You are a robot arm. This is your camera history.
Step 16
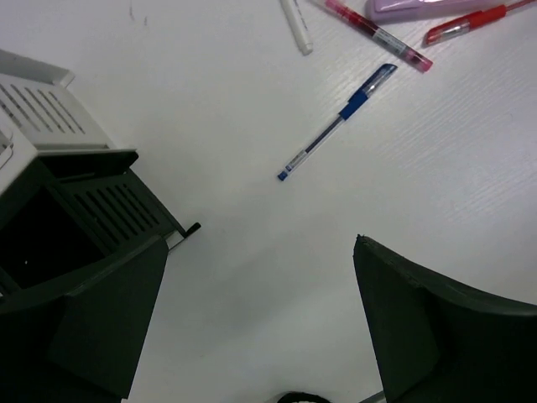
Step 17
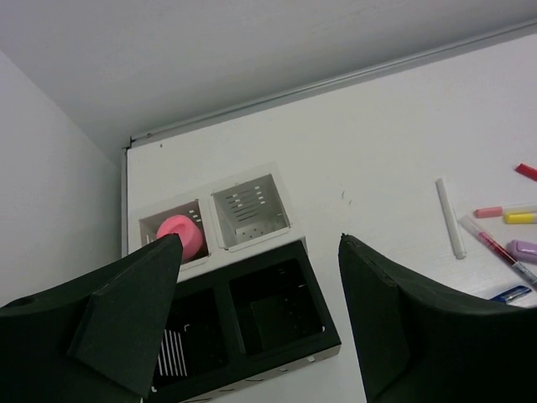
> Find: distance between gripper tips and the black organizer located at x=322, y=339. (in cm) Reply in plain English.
The Euclidean distance from the gripper fingertips to the black organizer located at x=322, y=339 is 18.8 cm.
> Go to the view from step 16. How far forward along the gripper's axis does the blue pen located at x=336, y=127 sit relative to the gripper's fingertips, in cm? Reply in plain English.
Ignoring sideways offset, the blue pen located at x=336, y=127 is ahead of the fingertips along the gripper's axis by 17.9 cm.
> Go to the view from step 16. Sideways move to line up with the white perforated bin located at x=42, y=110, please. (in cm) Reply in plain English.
Centering the tool tip on the white perforated bin located at x=42, y=110 calls for a sideways translation of 18.6 cm left.
